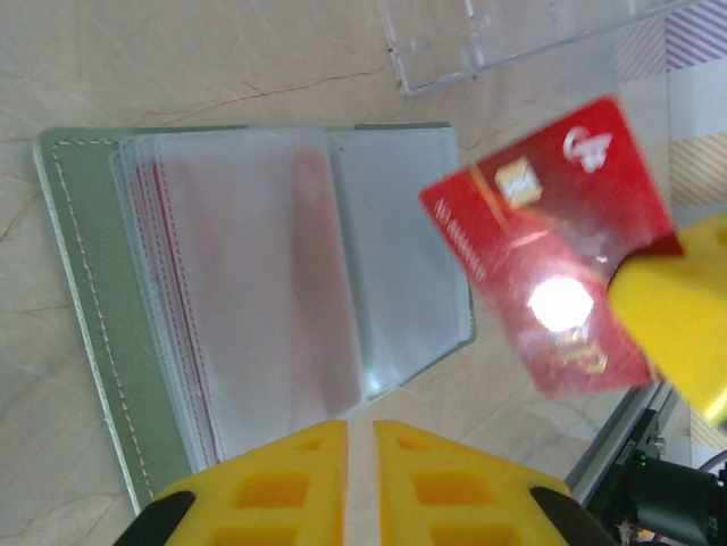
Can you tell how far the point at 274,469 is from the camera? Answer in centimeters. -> 7.0
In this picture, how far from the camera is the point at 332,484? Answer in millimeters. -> 65
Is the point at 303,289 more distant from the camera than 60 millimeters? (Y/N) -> Y
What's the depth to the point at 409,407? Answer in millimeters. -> 193
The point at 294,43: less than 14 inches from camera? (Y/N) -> Y
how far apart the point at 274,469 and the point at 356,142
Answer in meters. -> 0.120
